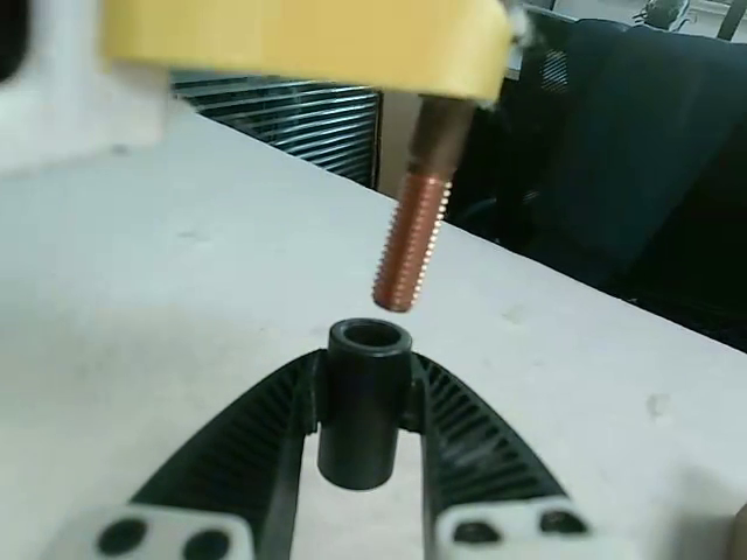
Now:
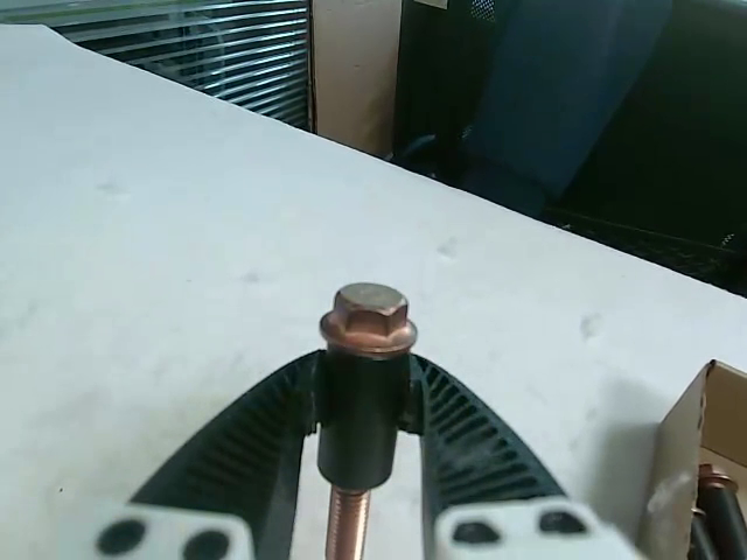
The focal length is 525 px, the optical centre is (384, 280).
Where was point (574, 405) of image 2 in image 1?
[642, 490]
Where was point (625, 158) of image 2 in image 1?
[692, 233]
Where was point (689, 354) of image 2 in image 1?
out of view
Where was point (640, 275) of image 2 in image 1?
[710, 356]
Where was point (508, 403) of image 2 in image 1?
[571, 481]
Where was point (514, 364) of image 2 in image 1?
[577, 440]
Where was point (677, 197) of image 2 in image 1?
out of view
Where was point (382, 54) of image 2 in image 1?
hidden
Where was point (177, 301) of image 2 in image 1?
[250, 349]
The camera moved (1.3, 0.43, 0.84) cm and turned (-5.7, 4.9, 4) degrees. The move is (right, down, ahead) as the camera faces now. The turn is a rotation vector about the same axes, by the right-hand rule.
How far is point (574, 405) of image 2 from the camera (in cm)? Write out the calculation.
In image 1: (642, 490)
Lens distortion: small
With the camera's turn undone = (642, 490) rotated by (5.7, -4.9, -4) degrees = (592, 410)
Shift in x = 592 - 574 = 18 px
Pixels from centre = 592 - 384 = 208 px
Depth = (focal length · move right - pixels from centre · move ahead) / shift = (525 · 1.3 - 208 · 0.84) / 18 = (682.5 - 174.72) / 18 = 507.78 / 18 = 28.2 cm
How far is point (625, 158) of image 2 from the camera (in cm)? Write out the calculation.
In image 1: (692, 233)
Lens distortion: small
With the camera's turn undone = (692, 233) rotated by (5.7, -4.9, -4) degrees = (633, 164)
Shift in x = 633 - 625 = 8 px, too small to triangulate
Depth by eye ≈ 54.9 cm
